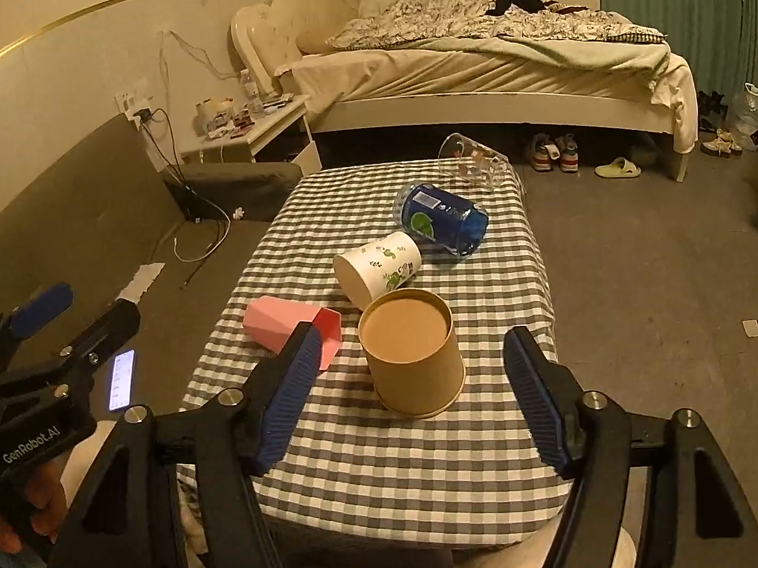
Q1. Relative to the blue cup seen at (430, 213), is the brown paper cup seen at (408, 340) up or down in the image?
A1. down

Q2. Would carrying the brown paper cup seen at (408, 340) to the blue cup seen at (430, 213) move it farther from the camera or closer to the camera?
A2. farther

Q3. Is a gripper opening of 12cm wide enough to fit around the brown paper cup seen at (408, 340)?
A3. Yep

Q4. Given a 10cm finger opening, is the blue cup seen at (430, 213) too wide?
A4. Nope

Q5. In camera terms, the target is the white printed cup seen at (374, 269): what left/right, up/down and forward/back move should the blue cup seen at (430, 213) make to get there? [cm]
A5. left 6.1; down 6.1; back 6.3

